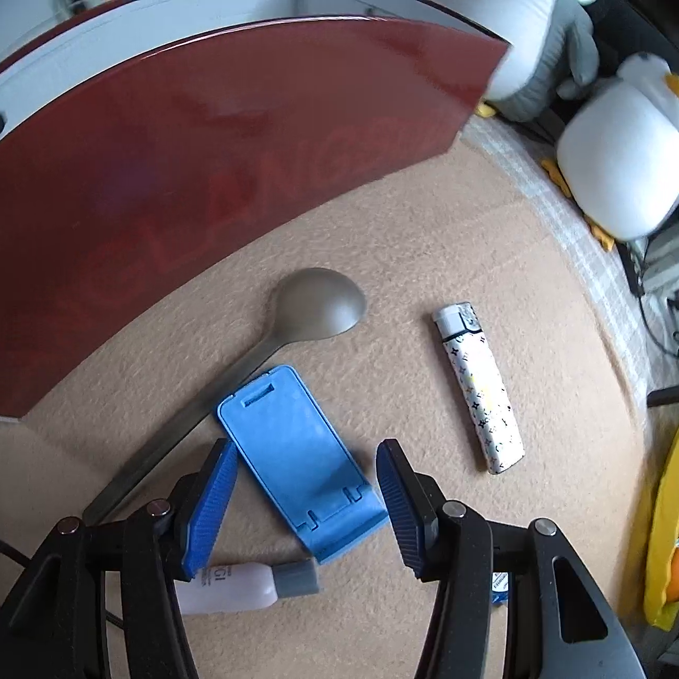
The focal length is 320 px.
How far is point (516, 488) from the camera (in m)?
0.132
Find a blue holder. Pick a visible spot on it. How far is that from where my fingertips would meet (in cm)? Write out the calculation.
Where the fingertips would meet: at (309, 451), depth ≈ 12.9 cm
Blue holder: at (278, 425), depth ≈ 12.2 cm
Ahead = object depth - fingertip depth = 12.2 - 12.9 = -0.7 cm
Right of the fingertips ≈ -1.2 cm
Down from the fingertips ≈ -1.2 cm
Distance = √(ahead² + right² + down²) = √((-0.7)² + (-1.2)² + (-1.2)²) = 1.8 cm
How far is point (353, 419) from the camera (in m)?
0.131
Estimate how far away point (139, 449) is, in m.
0.119
